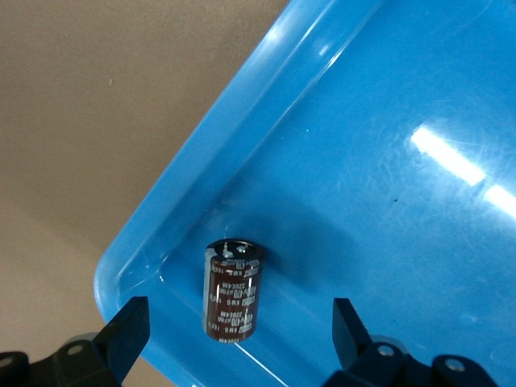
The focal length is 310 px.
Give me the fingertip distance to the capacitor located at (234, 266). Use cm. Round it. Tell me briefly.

Measured at the fingertips, my distance to the capacitor located at (234, 266) is 3 centimeters.

